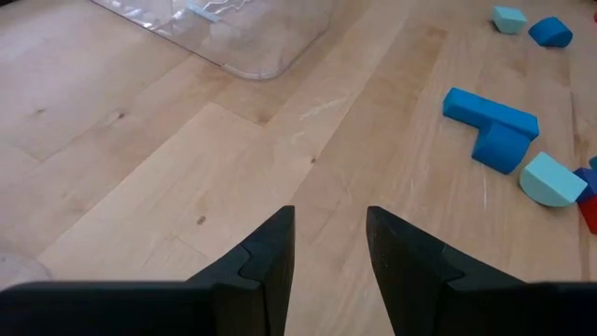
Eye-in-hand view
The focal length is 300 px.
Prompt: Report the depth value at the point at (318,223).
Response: Around 18.7cm.

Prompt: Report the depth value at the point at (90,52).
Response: Around 24.0cm.

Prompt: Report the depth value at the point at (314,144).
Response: Around 22.2cm.

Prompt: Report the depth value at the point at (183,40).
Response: Around 26.5cm.

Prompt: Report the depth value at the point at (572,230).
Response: Around 21.2cm.

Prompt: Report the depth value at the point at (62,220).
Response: Around 16.5cm.

